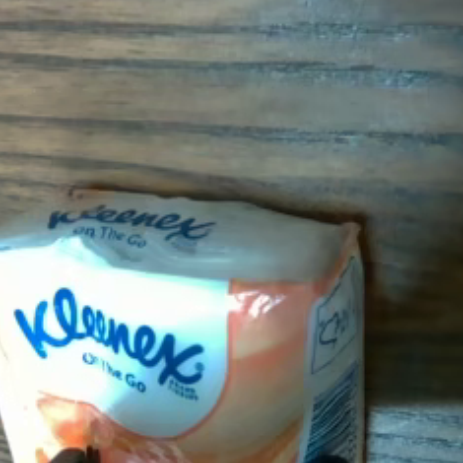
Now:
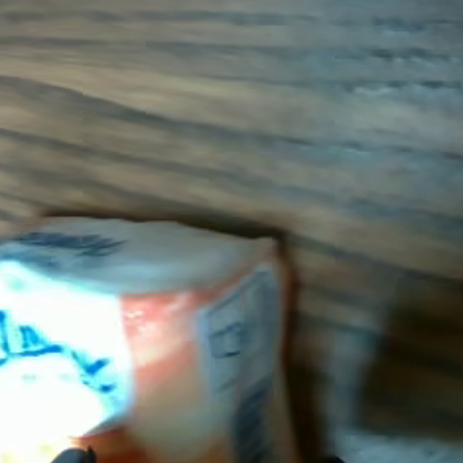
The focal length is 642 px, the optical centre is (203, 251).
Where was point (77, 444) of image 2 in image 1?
moved
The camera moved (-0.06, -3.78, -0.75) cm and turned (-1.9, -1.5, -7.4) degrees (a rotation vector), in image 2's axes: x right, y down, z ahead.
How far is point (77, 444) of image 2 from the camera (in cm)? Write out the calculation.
Same point in image 1: it moved, so can't triangulate
Depth: about 9.3 cm
